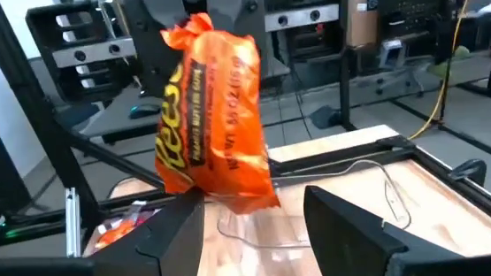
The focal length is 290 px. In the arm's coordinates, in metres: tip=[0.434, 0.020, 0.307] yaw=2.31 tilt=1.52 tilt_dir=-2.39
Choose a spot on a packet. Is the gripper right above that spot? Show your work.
Packet: pixel (211, 113)
Spot straight below the gripper: (259, 197)
Gap right in the picture: about -0.010 m
Gap up in the picture: about -0.003 m
Picture right, in the arm's axes = (cos(yaw), sin(yaw)) = (cos(2.31), sin(2.31)) = (-0.674, 0.739)
Picture up, in the arm's axes = (-sin(yaw), cos(yaw)) = (-0.739, -0.674)
Move = gap right * picture right + gap up * picture up = -0.010 * (-0.674, 0.739) + (-0.003) * (-0.739, -0.674) = (0.009, -0.005) m
Goal = tip + move = (0.434, 0.020) + (0.009, -0.005) = (0.443, 0.015) m
Length of the move = sqrt(0.009^2 + (-0.005)^2) = 0.010 m
Lined up (within 0.02 m)? 0.010 < 0.02, so yes
